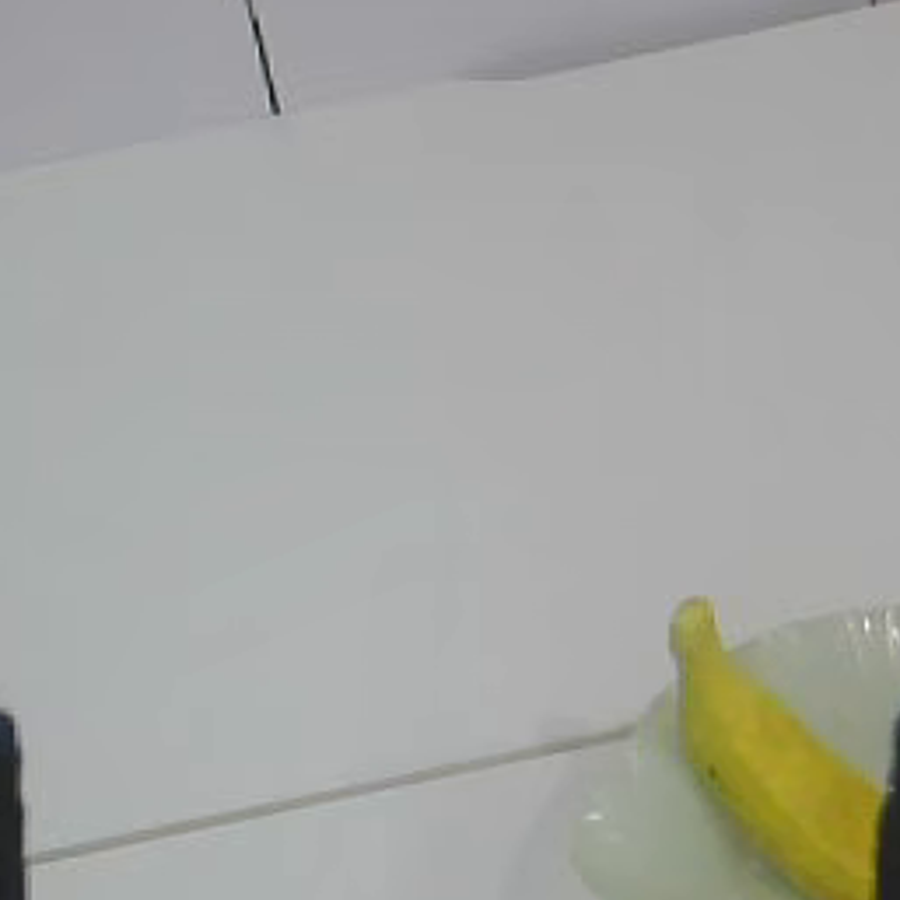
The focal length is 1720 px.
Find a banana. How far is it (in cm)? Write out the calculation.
Pixel: (789, 793)
Edge pixels: (729, 812), (812, 736)
Span in the image = √((812 − 729)² + (812 − 736)²) = 113 px
Real span ≈ 3.6 cm
Distance from the camera = focal length × real span / span in the image = 1720 × 3.6 / 113 = 54.8 cm
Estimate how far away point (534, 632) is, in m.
0.696
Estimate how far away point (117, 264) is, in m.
1.019
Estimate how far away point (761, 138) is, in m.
1.006
